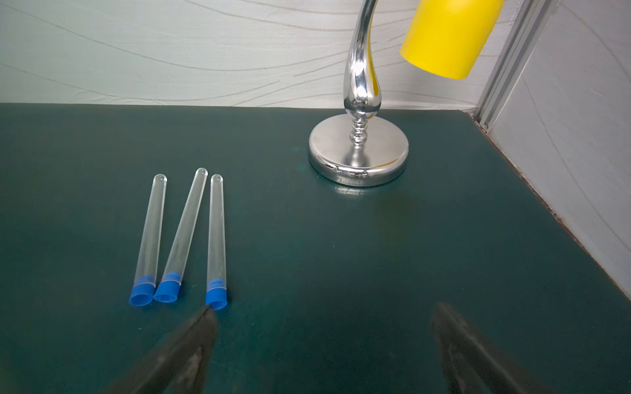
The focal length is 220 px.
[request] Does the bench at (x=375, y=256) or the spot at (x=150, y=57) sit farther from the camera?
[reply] spot at (x=150, y=57)
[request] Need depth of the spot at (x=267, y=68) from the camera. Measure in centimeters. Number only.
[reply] 42.5
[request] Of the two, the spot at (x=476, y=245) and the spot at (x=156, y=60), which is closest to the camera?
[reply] spot at (x=476, y=245)
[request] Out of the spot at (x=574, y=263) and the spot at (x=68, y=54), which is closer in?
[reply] spot at (x=574, y=263)
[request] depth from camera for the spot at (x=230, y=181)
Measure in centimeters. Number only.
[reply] 29.1
